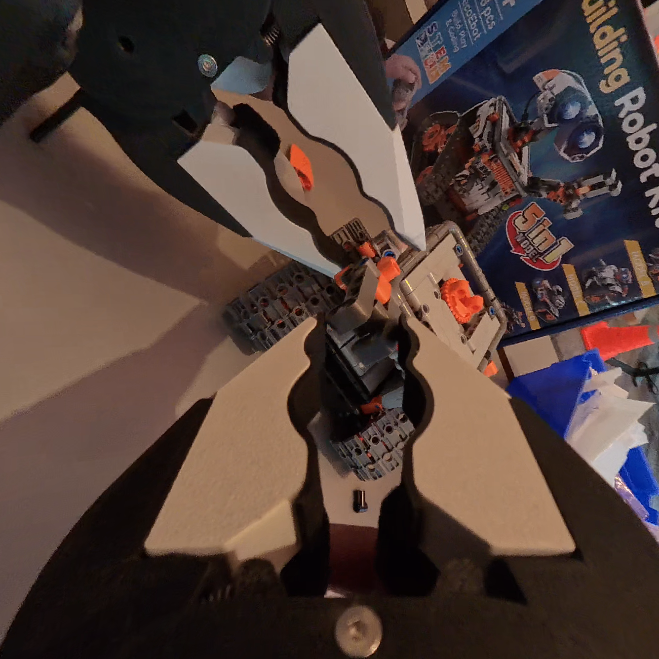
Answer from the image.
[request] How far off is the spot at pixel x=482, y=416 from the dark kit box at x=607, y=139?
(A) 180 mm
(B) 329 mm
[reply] (B) 329 mm
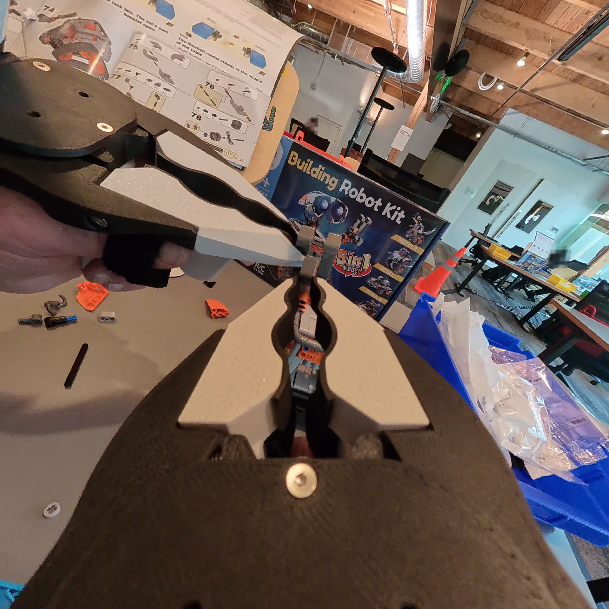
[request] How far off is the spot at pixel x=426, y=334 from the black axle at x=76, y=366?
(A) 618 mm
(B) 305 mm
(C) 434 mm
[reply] (C) 434 mm
